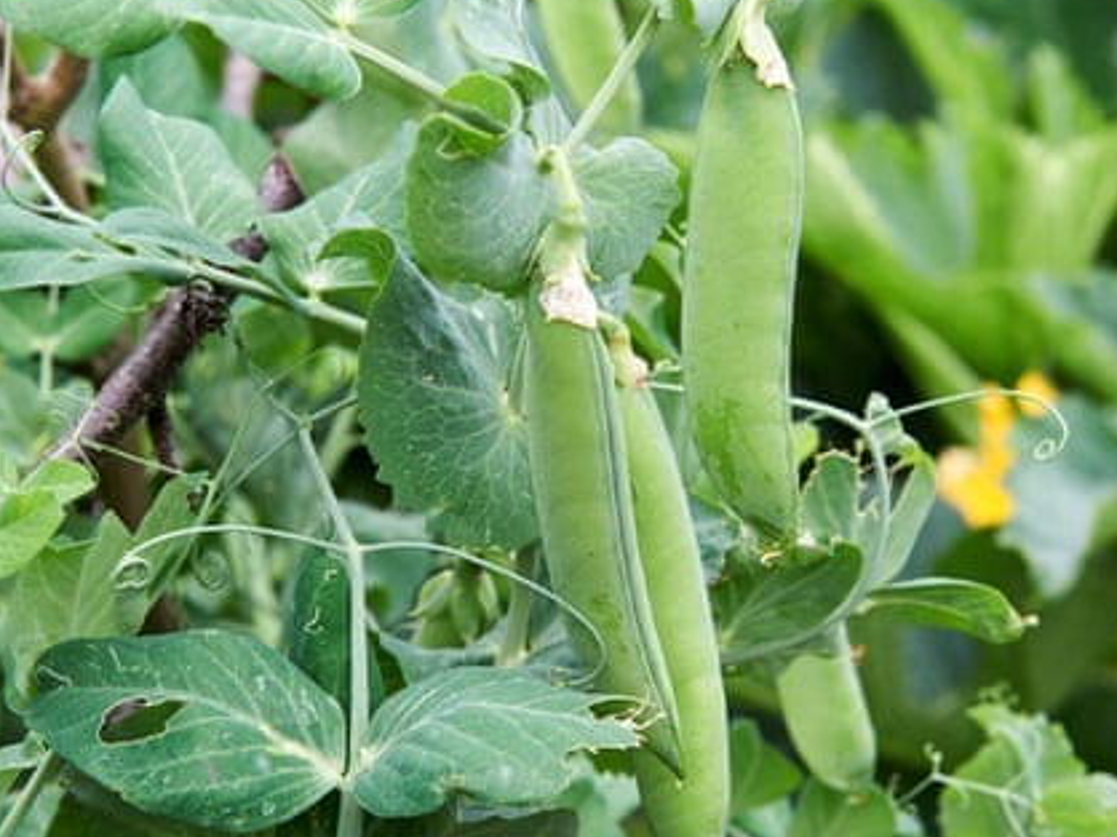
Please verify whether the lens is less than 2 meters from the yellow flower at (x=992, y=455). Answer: yes
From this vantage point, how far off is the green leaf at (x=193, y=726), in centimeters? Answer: 49.3 centimeters from the camera.
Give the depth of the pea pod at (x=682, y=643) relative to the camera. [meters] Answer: 0.500 meters or so.
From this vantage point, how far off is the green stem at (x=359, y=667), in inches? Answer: 19.8 inches, roughly.
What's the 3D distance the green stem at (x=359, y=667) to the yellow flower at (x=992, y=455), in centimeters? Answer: roughly 60.2 centimeters
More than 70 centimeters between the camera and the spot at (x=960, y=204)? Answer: yes
